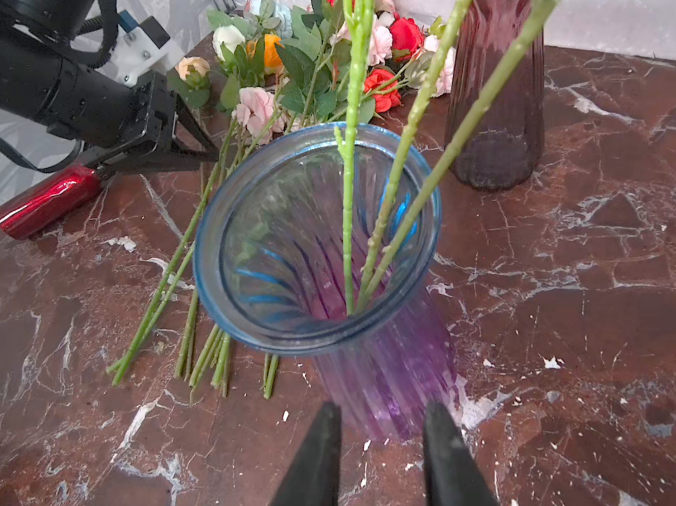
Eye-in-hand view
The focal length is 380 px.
**Question:** Distance from the end of the fingers to the dark pink vase, please. [millimetres] A rough figure will do.
**Answer:** Looks like 308 mm.

